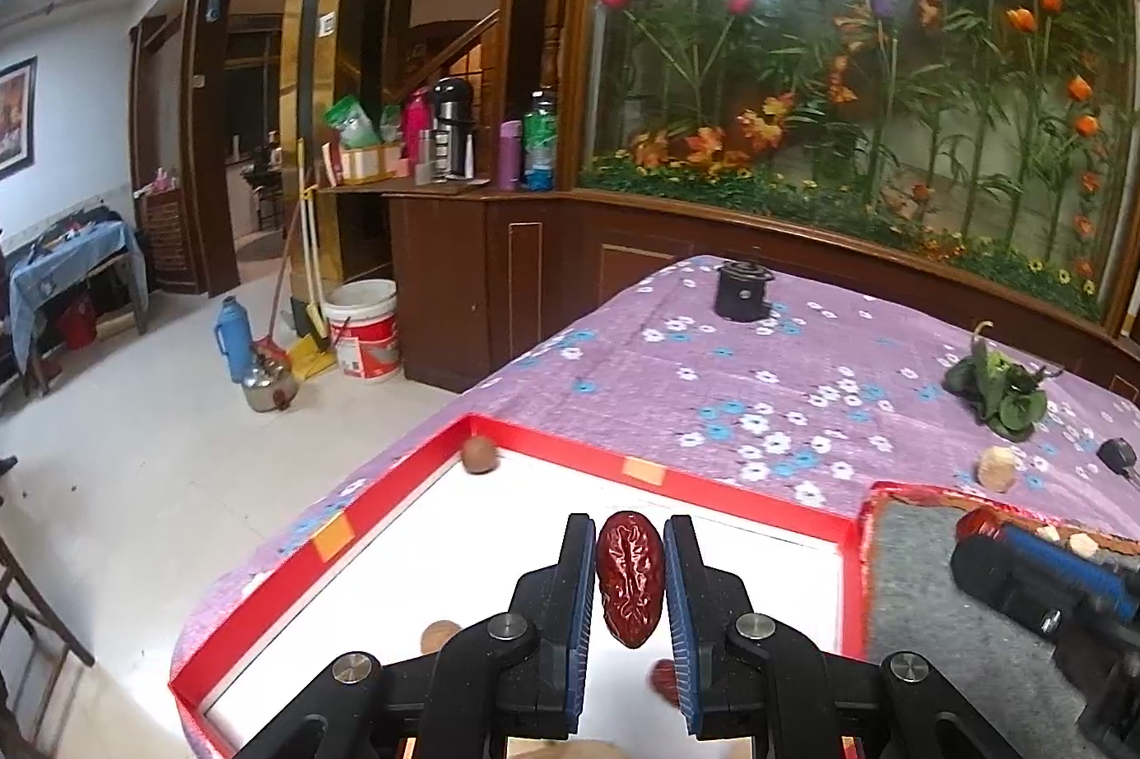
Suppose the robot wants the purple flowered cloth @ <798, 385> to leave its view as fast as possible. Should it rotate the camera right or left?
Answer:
Left
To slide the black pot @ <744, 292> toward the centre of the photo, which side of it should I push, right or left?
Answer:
Right
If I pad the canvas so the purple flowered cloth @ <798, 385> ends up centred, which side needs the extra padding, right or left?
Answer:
Right
